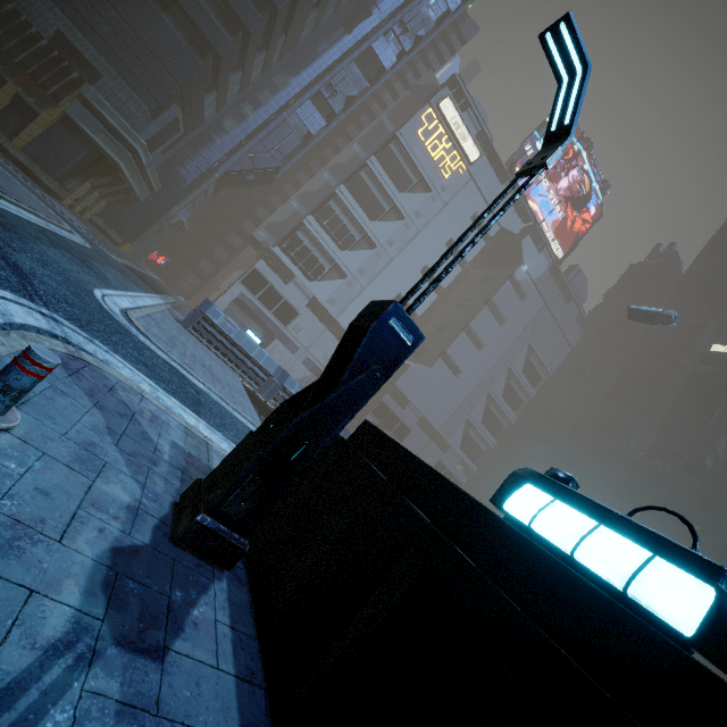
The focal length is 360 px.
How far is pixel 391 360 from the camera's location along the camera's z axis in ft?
12.5

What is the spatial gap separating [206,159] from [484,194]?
4084 cm

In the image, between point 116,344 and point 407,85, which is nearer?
point 116,344

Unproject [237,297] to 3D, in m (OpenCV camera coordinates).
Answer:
(-15.26, -8.08, 44.19)

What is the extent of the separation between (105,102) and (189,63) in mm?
6383

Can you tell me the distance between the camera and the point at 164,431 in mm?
5160

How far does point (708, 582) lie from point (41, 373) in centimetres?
426

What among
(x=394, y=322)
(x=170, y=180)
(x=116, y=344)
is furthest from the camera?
(x=170, y=180)

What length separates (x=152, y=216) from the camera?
3303 cm

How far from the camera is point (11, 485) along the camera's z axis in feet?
7.79

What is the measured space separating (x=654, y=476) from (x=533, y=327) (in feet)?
92.5

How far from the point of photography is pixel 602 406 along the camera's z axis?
66.4 metres

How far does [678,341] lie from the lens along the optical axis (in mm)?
64688

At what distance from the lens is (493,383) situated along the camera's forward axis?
63031 millimetres

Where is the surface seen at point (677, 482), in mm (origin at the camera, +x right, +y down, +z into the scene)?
(41286, 15604, 47781)

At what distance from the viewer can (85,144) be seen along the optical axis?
75.5ft

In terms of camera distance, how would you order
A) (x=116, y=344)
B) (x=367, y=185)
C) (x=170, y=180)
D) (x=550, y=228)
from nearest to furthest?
(x=116, y=344) < (x=170, y=180) < (x=367, y=185) < (x=550, y=228)

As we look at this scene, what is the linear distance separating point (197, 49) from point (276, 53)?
34.2ft

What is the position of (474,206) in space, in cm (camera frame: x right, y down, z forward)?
(1700, -2414, 5578)

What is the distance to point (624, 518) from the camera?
2049 mm

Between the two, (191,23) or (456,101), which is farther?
(456,101)

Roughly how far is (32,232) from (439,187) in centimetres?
5241

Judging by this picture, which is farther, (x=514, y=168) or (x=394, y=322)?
(x=514, y=168)
